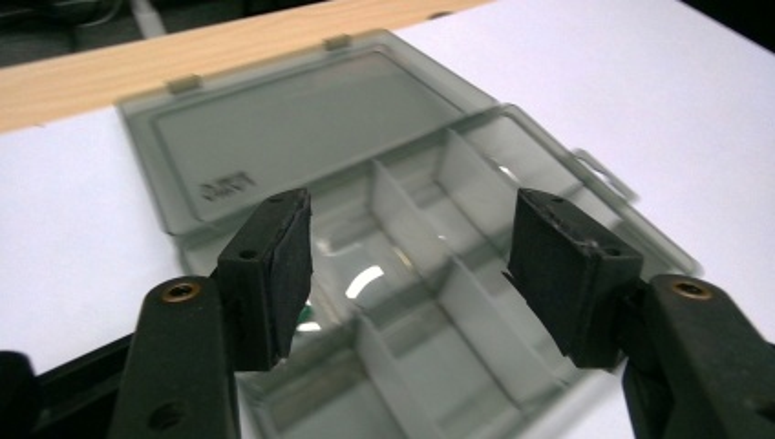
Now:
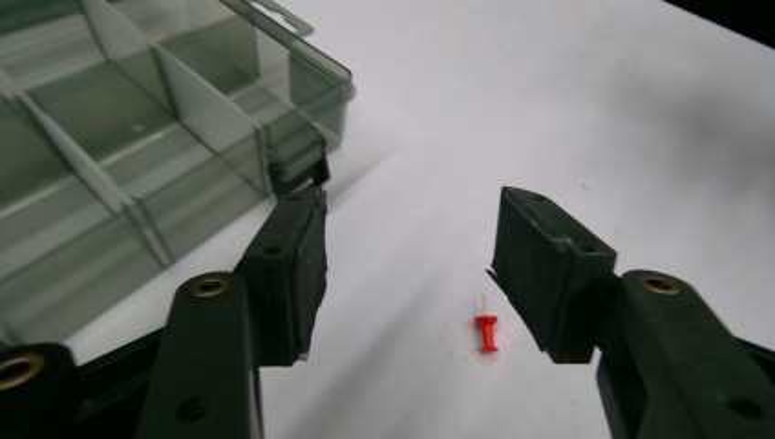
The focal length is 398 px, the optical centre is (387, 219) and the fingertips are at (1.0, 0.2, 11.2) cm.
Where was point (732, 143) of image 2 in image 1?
out of view
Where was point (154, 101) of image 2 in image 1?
[483, 236]
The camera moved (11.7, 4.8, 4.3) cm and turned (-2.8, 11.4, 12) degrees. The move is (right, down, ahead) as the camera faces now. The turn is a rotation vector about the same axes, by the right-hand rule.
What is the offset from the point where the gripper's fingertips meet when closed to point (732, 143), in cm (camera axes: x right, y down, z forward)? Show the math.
In image 1: out of view, so can't triangulate
Depth ~ 25.9 cm
Right of the camera ~ 22.7 cm
Down from the camera ~ -5.0 cm
Offset = (right, down, depth) - fingertips = (22.7, -5.0, 25.9) - (1.0, 0.2, 11.2) = (21.7, -5.2, 14.7) cm
Is that point where the fingertips would close? no
